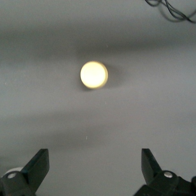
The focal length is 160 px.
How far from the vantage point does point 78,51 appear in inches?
17.38

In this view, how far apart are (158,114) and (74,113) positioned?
249 millimetres

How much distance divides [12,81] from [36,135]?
17.4 cm

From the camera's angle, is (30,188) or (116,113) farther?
(116,113)

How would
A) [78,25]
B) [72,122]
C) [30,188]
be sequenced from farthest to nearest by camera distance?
[72,122] → [78,25] → [30,188]

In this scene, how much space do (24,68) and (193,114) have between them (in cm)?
51.1

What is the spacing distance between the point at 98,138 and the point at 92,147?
3.3 cm

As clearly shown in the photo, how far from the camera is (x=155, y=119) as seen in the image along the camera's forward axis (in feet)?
1.53

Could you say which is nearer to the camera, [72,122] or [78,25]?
[78,25]

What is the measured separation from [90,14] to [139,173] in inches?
19.40

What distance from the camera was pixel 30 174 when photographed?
0.12 m

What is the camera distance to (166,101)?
45.8 centimetres

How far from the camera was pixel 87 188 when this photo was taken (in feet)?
1.63

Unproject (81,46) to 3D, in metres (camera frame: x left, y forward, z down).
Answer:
(0.045, 0.439, -0.143)

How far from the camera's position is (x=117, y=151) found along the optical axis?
1.576 ft

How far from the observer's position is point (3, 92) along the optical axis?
45.9cm

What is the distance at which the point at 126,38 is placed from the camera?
1.429 feet

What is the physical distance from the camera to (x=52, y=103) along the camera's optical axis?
462mm

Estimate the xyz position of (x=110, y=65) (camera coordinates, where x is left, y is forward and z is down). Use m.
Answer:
(-0.035, 0.446, -0.093)

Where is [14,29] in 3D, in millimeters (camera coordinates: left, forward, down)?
(229, 435, -188)

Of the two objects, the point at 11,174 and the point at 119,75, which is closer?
the point at 11,174

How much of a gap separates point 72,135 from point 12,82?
0.759 feet

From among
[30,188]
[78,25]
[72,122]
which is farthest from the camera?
[72,122]
